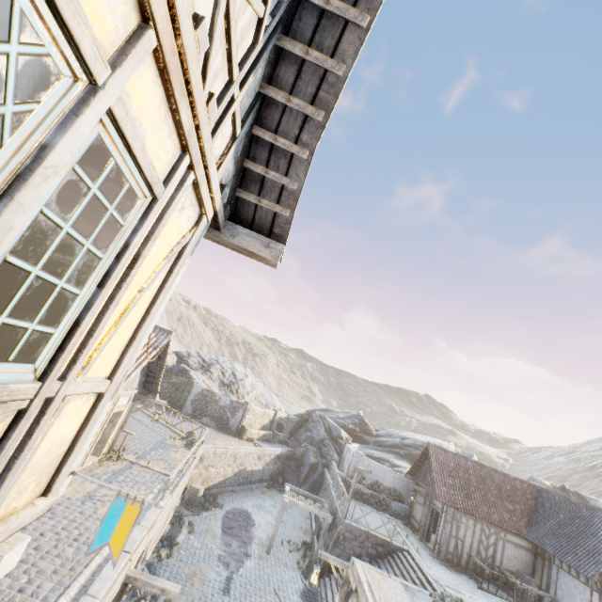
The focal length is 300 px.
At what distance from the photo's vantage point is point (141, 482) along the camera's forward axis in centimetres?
1260

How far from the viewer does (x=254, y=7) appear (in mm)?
2271

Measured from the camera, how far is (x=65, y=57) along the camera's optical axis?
116 cm

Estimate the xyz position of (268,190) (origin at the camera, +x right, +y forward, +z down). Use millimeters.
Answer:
(-392, 3633, -1334)

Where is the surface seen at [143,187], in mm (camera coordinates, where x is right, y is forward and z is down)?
(-1036, 1979, -745)

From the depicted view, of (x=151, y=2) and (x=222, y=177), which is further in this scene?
(x=222, y=177)

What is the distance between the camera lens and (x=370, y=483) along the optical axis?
2469cm

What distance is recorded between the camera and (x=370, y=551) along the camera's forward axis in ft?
57.1

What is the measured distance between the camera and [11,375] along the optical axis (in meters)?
1.55

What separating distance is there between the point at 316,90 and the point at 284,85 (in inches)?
13.4

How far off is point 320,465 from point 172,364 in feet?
64.8

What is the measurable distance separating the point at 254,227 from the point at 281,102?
1383 millimetres

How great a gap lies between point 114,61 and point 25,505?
2.92m

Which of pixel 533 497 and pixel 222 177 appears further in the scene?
pixel 533 497

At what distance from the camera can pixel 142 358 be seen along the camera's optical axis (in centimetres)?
1109

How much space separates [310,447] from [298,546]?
12723mm

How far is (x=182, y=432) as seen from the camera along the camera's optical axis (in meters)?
21.9

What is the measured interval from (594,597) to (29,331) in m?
24.2

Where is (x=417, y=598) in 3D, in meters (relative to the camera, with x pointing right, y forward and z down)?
(4.74, 12.27, 12.14)

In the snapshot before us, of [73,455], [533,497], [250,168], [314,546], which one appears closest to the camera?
[73,455]

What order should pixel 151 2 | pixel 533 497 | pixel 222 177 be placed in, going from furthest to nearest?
1. pixel 533 497
2. pixel 222 177
3. pixel 151 2

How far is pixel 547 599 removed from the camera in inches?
602
